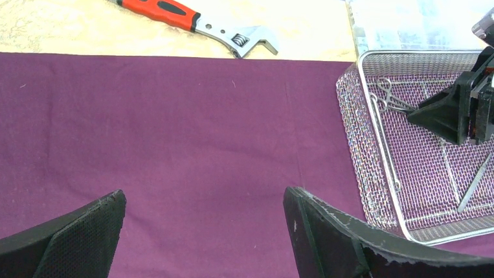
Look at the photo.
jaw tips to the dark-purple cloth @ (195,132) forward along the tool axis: 0.17 m
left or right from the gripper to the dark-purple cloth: left
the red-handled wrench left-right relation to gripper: left
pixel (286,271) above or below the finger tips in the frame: below
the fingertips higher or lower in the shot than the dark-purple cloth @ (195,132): lower
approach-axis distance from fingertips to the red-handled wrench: 0.30 m
